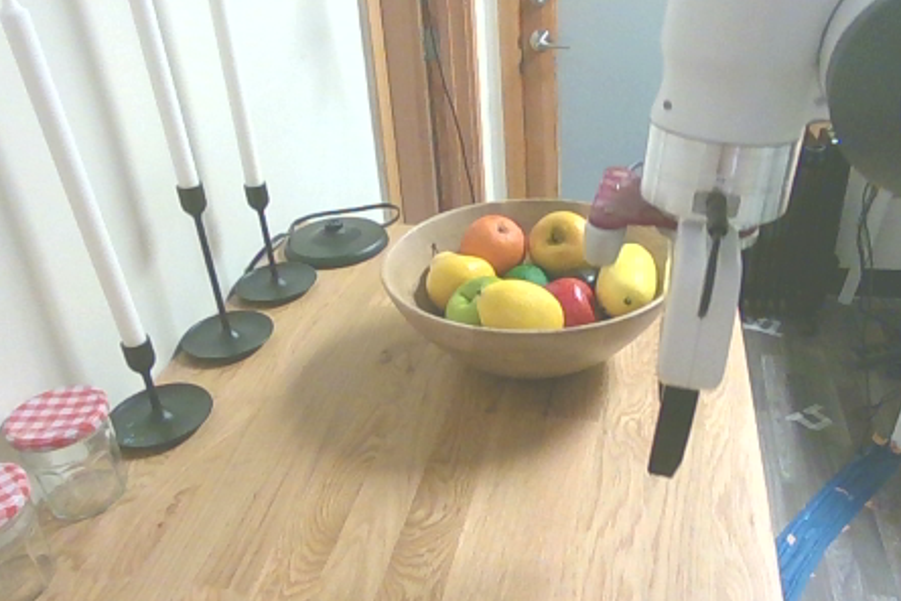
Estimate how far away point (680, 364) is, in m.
0.433
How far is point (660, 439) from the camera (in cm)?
51.3
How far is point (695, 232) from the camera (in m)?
0.450
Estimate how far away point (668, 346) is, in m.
0.432
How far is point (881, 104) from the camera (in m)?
0.337
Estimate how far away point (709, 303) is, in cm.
41.2
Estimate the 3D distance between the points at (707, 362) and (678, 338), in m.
0.020
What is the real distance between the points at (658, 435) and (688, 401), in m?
0.037
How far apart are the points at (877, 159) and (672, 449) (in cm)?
23.1
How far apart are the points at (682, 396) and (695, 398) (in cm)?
0.7
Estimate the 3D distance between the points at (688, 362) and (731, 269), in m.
0.055
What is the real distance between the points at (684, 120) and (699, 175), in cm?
3.1
